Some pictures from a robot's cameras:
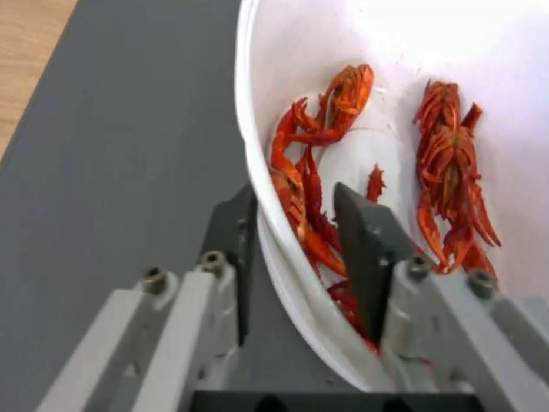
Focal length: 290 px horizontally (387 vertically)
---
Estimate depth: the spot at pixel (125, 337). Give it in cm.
6.6 cm
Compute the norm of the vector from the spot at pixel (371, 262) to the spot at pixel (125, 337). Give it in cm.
7.1 cm
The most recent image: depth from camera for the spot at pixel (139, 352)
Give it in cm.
7.2 cm
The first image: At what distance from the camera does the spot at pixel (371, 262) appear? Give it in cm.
9.2 cm
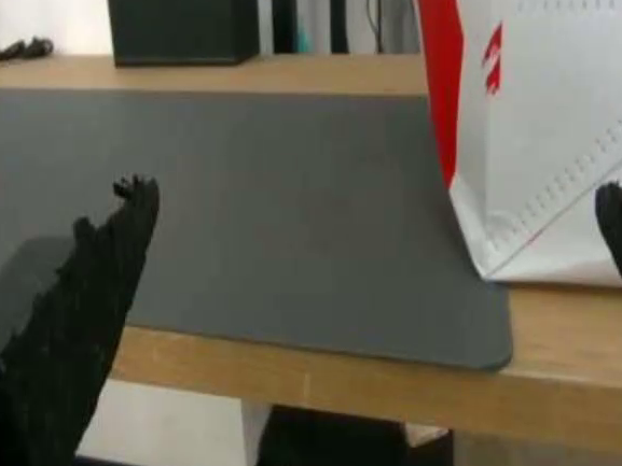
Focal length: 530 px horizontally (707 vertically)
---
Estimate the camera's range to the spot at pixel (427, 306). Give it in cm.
24.3 cm
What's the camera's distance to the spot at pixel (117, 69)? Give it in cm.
82.5 cm
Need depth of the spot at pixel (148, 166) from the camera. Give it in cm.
43.5 cm
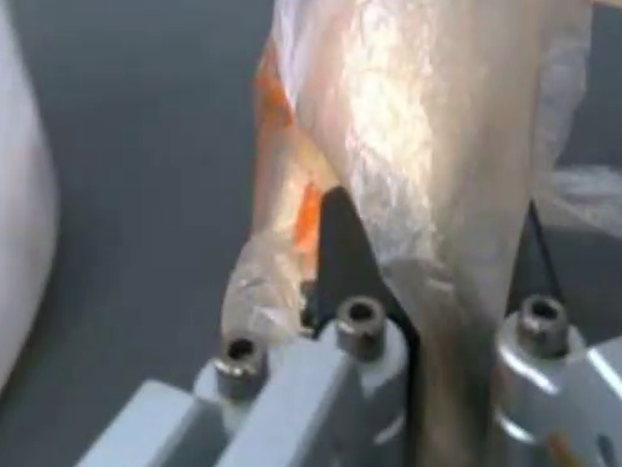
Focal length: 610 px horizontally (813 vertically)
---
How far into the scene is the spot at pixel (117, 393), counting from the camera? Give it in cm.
16.6 cm
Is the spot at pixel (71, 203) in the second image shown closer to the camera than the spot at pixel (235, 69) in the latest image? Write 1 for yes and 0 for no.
0
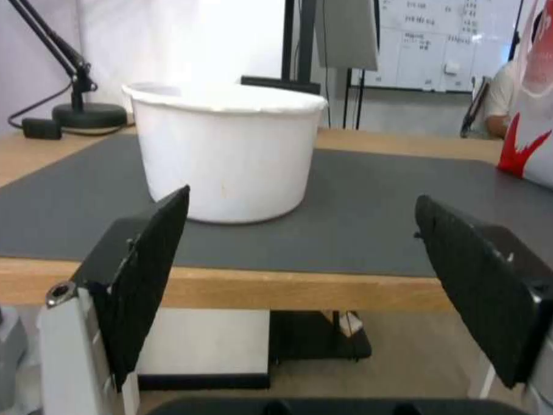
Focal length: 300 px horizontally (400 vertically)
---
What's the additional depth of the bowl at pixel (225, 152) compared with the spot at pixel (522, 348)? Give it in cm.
20.4 cm
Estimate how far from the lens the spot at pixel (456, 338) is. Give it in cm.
149.3 cm
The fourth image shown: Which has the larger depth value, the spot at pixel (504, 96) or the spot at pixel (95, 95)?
the spot at pixel (504, 96)
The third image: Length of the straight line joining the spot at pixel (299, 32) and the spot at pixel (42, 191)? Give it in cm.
10.7 cm
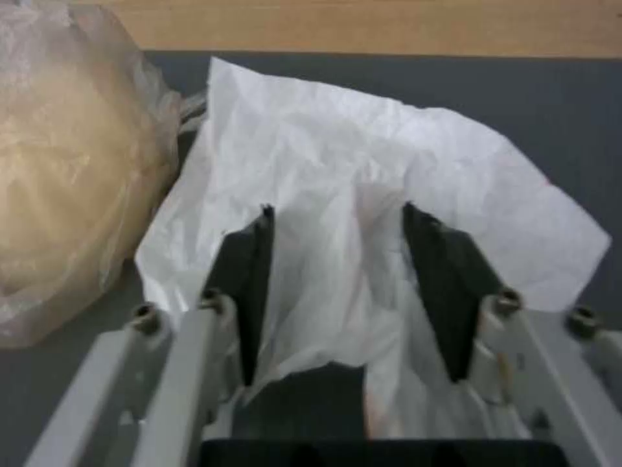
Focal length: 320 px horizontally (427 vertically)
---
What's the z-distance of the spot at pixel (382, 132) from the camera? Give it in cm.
15.9 cm
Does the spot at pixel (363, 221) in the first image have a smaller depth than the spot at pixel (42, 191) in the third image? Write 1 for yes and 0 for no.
1
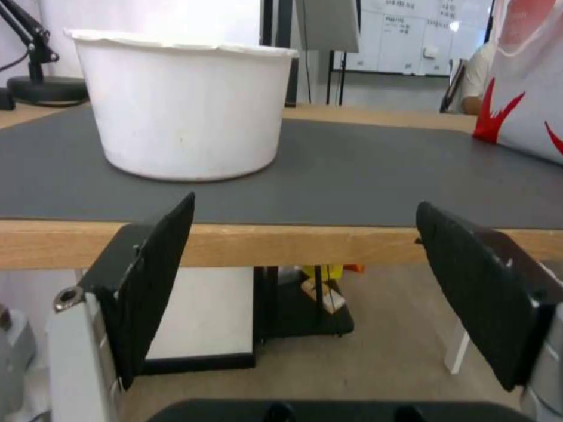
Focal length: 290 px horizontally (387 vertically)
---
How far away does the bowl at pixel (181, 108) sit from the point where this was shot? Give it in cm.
25.1 cm
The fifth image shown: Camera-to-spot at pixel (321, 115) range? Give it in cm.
16.3 cm
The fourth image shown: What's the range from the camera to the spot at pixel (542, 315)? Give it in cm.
7.2 cm
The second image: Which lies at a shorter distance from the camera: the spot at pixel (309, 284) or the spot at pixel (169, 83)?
the spot at pixel (309, 284)
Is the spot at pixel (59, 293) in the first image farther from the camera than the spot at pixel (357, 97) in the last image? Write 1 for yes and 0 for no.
0
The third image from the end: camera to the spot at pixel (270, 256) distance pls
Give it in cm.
28.0 cm
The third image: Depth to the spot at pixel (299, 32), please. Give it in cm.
13.4 cm
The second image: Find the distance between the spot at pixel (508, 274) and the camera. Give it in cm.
24.4 cm
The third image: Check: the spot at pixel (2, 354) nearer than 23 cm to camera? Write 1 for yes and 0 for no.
1
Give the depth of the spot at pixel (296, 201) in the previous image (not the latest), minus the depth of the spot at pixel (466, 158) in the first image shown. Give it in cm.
-3.9 cm
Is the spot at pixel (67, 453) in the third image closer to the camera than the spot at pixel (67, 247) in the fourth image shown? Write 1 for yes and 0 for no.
1
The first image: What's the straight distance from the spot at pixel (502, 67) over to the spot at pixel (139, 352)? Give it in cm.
24.8 cm
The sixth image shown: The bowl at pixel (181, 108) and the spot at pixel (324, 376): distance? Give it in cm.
110.6 cm
